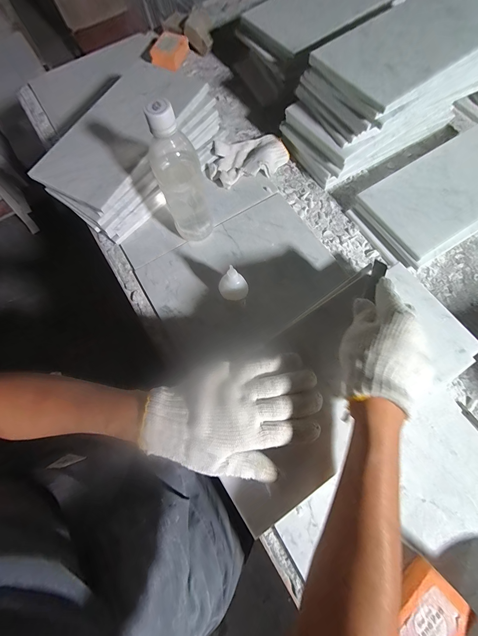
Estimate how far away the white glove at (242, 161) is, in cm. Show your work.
Edges: (206, 166), (290, 157)
Actual span ≈ 16.3 cm
Span in the image = √((290 - 206)² + (166 - 157)²) = 84 px
Focal length ≈ 260 px
Distance from the camera = focal length · actual span / span in the image = 260 · 16.3 / 84 = 50.5 cm
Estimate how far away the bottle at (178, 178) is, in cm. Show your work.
Edges: (150, 102), (206, 238)
Actual span ≈ 20.7 cm
Span in the image = √((206 - 150)² + (238 - 102)²) = 147 px
Distance from the camera = focal length · actual span / span in the image = 260 · 20.7 / 147 = 36.6 cm
